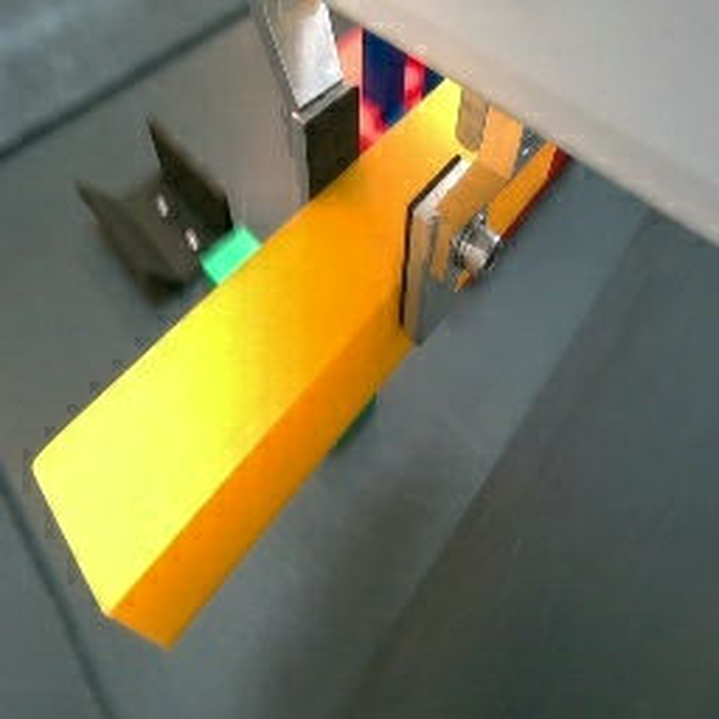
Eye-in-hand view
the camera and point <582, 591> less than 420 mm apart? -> yes
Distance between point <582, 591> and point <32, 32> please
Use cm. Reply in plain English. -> Point <582, 591> and point <32, 32> are 64.7 cm apart.
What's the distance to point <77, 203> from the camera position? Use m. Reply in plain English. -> From the lens, point <77, 203> is about 0.444 m away.
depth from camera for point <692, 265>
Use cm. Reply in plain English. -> Looking through the camera, point <692, 265> is about 32.9 cm away.
